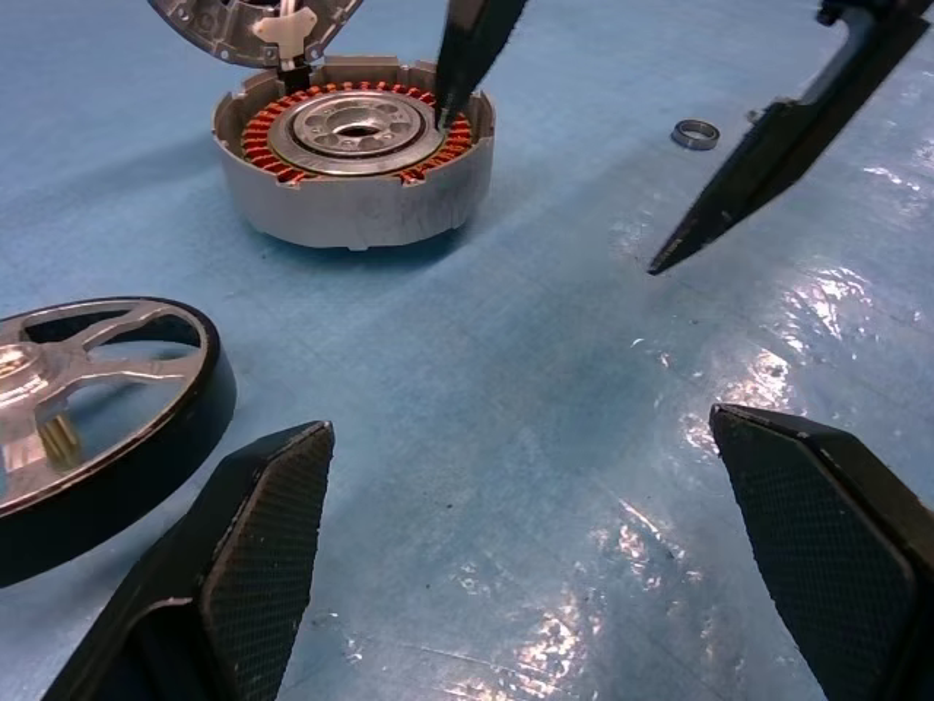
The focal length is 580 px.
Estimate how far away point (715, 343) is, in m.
0.173
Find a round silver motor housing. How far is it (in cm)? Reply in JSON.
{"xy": [358, 212], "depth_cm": 15.2}
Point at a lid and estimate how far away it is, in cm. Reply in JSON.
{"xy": [248, 32], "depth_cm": 17.7}
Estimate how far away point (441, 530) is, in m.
0.126
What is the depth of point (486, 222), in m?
0.200
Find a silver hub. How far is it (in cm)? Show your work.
Location: (358, 132)
Edges: (270, 132), (440, 132)
Apparent span = 440 - 270 = 170 px
True span ≈ 5.1 cm
Distance = focal length * true span / apparent span = 580 * 5.1 / 170 = 17.4 cm
